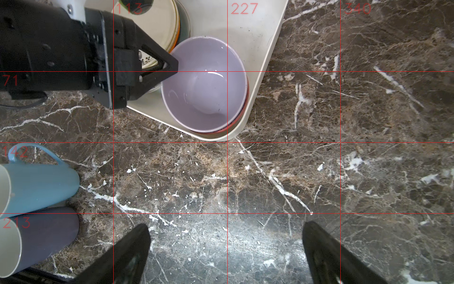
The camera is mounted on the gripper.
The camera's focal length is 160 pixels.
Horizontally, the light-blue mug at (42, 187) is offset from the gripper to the left.
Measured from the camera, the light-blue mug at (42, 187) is 28 cm away.
